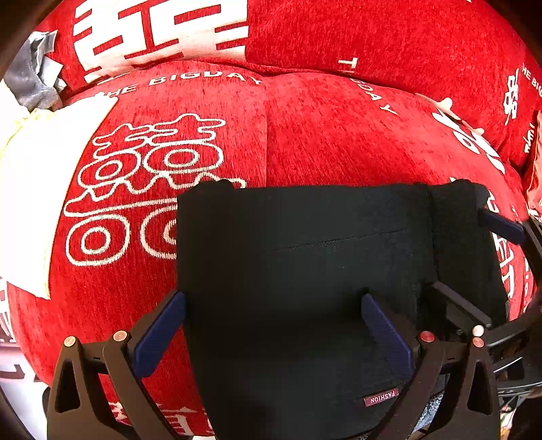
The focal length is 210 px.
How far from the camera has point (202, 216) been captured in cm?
11.8

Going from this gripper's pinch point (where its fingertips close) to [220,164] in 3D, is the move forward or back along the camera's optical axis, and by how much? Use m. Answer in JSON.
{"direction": "forward", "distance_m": 0.059}

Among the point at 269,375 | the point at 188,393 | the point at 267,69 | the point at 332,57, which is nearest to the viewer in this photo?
the point at 269,375

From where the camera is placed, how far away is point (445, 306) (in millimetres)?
87

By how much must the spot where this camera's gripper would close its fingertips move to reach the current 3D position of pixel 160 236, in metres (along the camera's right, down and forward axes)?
(-0.088, -0.030, 0.017)

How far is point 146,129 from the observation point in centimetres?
18.4

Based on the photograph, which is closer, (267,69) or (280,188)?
(280,188)

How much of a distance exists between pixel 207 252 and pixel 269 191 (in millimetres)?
49

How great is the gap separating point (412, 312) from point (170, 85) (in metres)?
0.376

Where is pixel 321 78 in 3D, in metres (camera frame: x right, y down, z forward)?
(0.085, -0.264, 0.286)

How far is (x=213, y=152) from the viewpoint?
19.2cm

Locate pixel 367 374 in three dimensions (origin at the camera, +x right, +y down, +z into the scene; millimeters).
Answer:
(54, 83, 91)

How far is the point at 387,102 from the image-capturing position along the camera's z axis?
27.5cm

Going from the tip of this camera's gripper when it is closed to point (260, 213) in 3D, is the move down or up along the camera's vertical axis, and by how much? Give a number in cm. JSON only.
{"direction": "up", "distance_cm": 4.4}

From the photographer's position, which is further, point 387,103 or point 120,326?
point 387,103

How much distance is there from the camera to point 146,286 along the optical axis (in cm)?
13.4

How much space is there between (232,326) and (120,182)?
16.4 centimetres

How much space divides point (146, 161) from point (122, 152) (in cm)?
3.9

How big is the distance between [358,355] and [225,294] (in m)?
0.081

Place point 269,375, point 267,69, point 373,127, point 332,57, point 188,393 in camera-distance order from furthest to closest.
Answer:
point 267,69, point 332,57, point 373,127, point 188,393, point 269,375

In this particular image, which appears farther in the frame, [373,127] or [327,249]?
[373,127]

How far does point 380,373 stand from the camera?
91mm

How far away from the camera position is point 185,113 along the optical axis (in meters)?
0.206

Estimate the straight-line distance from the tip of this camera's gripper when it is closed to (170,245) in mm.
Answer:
84

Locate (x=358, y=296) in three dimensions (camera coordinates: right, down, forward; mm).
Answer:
(46, 36, 103)

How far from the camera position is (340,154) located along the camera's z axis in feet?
0.659
